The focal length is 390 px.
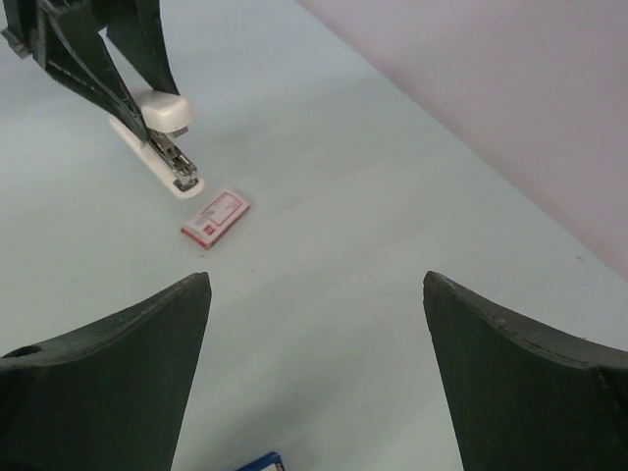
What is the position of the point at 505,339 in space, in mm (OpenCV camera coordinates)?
(42, 22, 85)

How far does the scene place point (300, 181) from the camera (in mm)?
505

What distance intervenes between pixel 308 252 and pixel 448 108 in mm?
350

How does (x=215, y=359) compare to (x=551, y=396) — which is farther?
(x=215, y=359)

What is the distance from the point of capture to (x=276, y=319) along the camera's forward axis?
39.4 centimetres

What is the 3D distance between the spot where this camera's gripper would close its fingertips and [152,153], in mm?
224

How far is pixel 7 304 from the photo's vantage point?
13.81 inches

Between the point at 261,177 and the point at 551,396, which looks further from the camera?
the point at 261,177

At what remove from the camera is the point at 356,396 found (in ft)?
1.20

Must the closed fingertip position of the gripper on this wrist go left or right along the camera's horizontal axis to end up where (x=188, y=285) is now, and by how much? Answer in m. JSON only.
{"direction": "left", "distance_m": 0.042}

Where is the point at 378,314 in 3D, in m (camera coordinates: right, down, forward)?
(0.065, 0.084, 0.419)

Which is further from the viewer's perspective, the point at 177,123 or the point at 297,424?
the point at 297,424

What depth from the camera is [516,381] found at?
0.08 metres

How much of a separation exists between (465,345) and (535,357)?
0.04 metres

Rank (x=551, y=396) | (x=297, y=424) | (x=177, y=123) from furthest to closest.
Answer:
(x=297, y=424), (x=177, y=123), (x=551, y=396)

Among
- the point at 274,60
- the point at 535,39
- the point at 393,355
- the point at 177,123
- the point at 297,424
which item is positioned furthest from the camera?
the point at 274,60

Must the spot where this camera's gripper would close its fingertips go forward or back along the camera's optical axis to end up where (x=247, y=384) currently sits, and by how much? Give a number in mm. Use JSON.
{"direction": "forward", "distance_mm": 204}

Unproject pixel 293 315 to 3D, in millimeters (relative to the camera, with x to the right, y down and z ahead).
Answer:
(-26, 81, 400)

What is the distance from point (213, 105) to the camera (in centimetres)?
55.2

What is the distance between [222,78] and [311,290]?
0.37 meters

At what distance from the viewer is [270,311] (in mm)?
397

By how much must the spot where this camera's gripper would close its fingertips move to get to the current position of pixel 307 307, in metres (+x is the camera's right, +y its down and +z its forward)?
(-0.010, 0.057, 0.258)

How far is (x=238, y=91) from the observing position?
57.9 cm

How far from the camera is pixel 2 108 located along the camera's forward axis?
0.47m

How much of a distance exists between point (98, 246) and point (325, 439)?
0.30 meters

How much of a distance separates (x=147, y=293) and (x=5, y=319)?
121 mm

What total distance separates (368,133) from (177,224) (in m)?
0.31
